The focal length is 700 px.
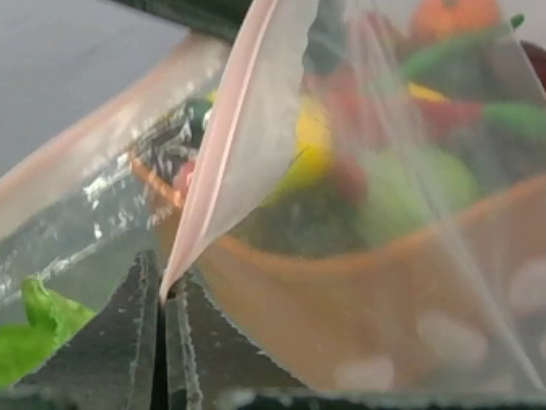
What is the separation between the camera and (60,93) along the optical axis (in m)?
0.866

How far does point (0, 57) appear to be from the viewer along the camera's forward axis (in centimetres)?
79.8

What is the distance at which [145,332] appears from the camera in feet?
0.317

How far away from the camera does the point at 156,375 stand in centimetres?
8.7

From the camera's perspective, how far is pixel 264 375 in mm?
84

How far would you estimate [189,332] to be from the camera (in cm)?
9.8

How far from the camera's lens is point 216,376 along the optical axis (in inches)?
3.24

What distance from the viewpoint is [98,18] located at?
863 millimetres
